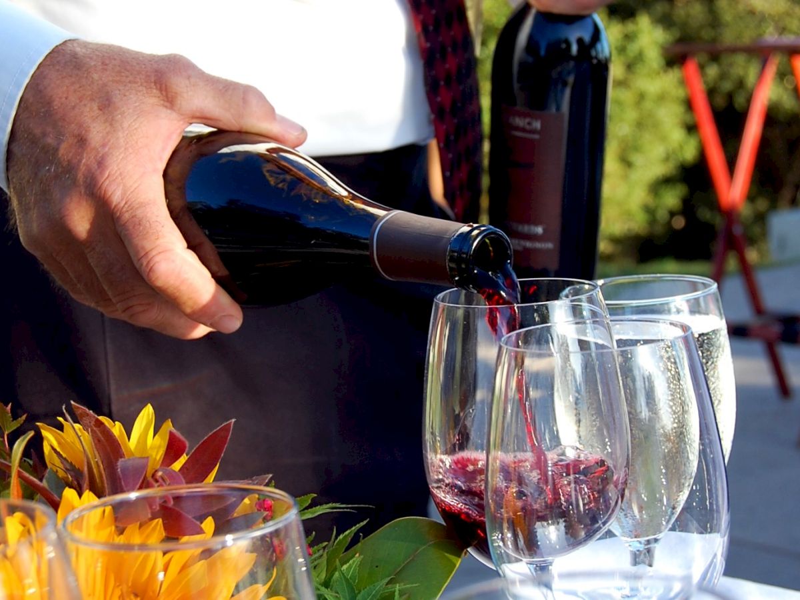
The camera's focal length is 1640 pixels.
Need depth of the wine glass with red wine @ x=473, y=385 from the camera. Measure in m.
0.741

